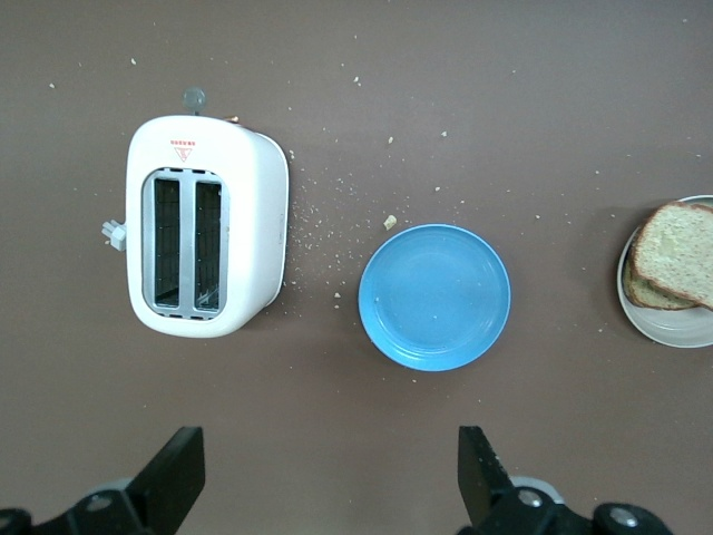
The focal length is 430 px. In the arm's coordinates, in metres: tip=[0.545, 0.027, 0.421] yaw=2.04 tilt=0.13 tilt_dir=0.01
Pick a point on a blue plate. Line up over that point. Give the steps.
Blue plate: at (435, 289)
Spot straight below the gripper: (370, 255)
Offset right in the picture ≈ 0.086 m
Offset up in the picture ≈ -0.047 m
Picture right, in the arm's axes = (cos(yaw), sin(yaw)) = (cos(2.04), sin(2.04)) = (-0.452, 0.892)
Picture up, in the arm's axes = (-sin(yaw), cos(yaw)) = (-0.892, -0.452)
Move = offset right × picture right + offset up × picture up = 0.086 × (-0.452, 0.892) + (-0.047) × (-0.892, -0.452) = (0.003, 0.098) m
New position = tip + move = (0.545, 0.027) + (0.003, 0.098) = (0.548, 0.125) m
Distance to move = √(0.003² + 0.098²) = 0.098 m
Lined up before the move (within 0.02 m)? 0.098 ≥ 0.02, so no
